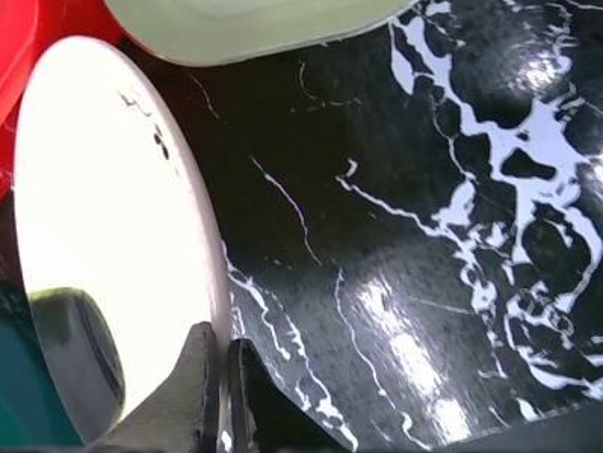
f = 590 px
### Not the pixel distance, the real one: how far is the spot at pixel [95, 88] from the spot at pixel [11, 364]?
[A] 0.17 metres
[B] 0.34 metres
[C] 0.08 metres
[A] 0.17 metres

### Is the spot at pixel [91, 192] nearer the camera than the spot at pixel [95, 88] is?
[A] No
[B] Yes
[A] No

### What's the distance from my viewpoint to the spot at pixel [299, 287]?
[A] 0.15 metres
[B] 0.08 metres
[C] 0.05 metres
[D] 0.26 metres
[D] 0.26 metres

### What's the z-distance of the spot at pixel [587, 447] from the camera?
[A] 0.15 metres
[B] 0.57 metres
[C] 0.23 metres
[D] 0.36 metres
[C] 0.23 metres

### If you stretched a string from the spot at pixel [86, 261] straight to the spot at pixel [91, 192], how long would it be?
0.03 metres

